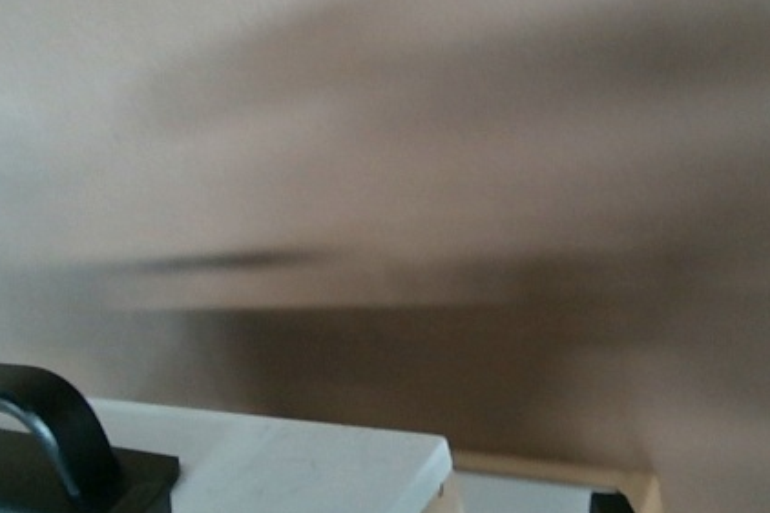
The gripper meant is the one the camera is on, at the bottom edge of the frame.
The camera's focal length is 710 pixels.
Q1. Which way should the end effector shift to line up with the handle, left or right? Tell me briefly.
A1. Left!

